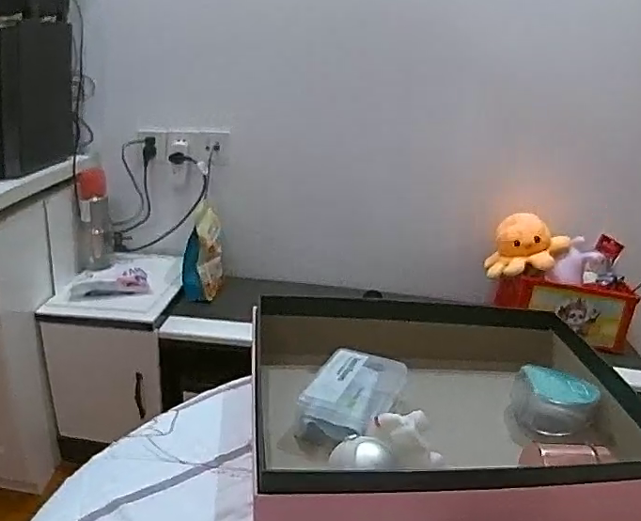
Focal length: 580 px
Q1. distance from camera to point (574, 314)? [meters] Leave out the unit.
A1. 1.286

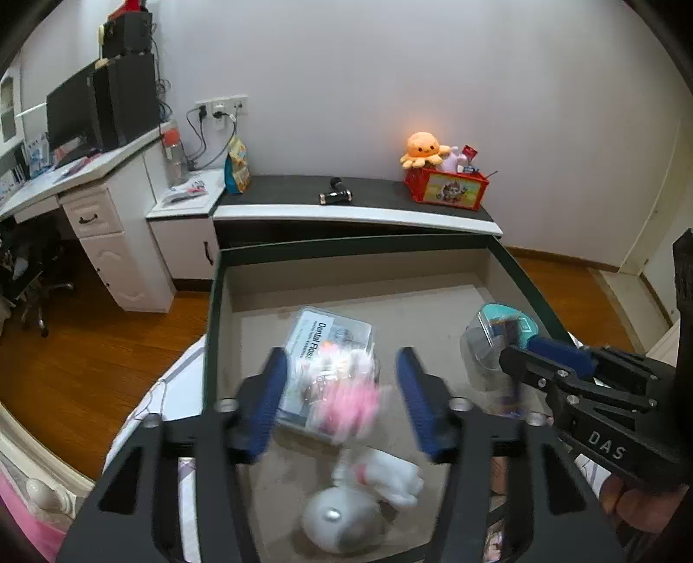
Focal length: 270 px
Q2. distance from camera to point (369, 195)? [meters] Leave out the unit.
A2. 1.041

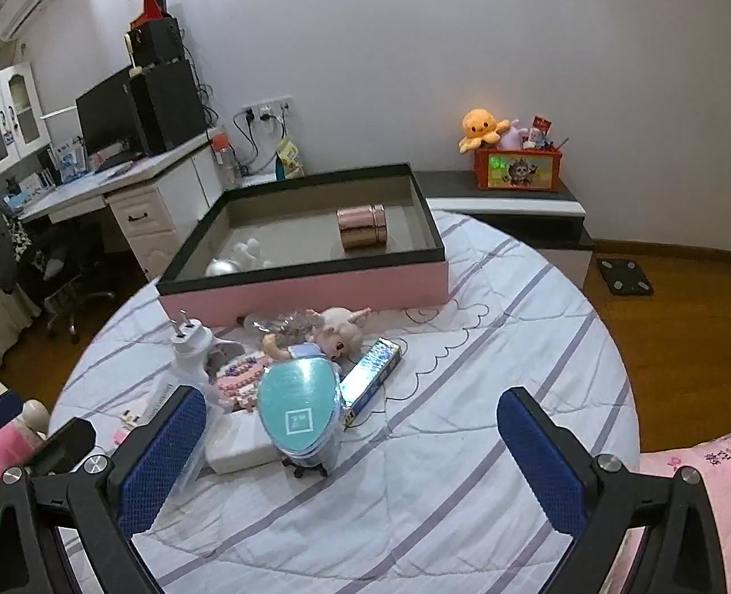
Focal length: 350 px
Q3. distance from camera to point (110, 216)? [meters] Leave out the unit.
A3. 1.813

